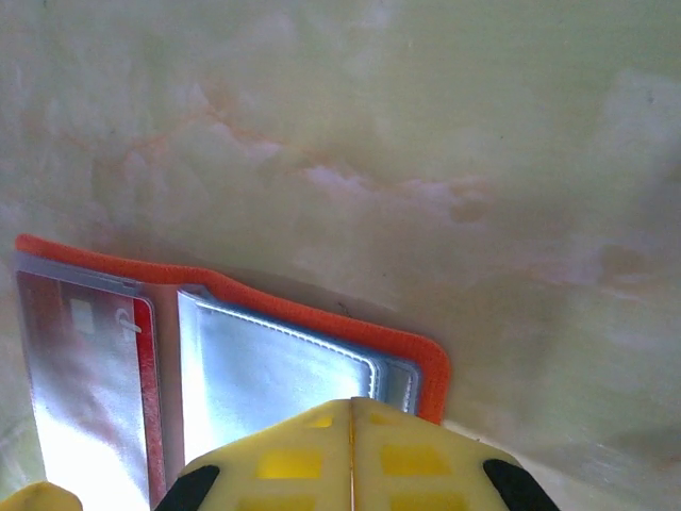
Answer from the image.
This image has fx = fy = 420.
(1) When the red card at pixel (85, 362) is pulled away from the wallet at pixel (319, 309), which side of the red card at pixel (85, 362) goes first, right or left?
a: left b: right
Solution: a
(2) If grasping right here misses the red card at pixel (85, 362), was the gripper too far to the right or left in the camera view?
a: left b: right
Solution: b
